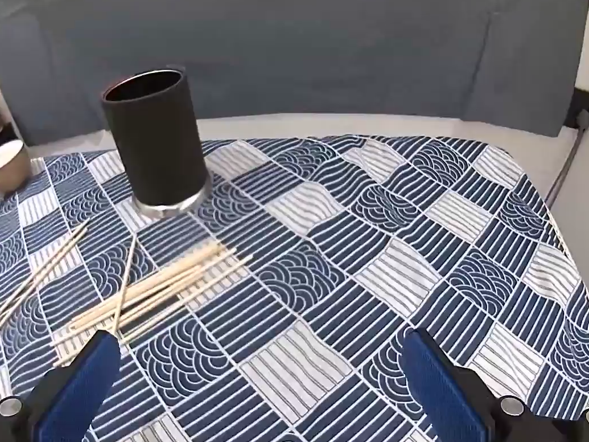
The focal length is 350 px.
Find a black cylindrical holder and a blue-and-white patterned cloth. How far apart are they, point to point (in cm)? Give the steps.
Black cylindrical holder: pixel (151, 119), depth ≈ 35.3 cm
Blue-and-white patterned cloth: pixel (262, 440), depth ≈ 24.6 cm
Gap in the image plane ≈ 31.2 cm
Depth gap = 35.3 - 24.6 = 10.7 cm
Total distance = √(gap in the image plane² + depth gap²) = √(31.2² + 10.7²) = 33.0 cm
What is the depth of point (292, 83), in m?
0.536
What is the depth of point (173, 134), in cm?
38.0
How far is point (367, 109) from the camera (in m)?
0.553
